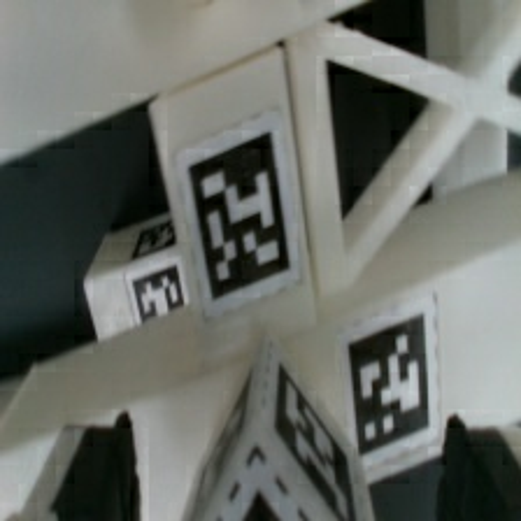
Q1. If the photo were flipped upside down, which of the block at (280,454) or the black-and-white square tag at (240,208) would end up nearer the top edge?
A1. the block

Q2. With y measured upward from the image's bottom edge, which of the block at (280,454) or the black-and-white square tag at (240,208) comes first when sorting by y ascending?
A2. the block

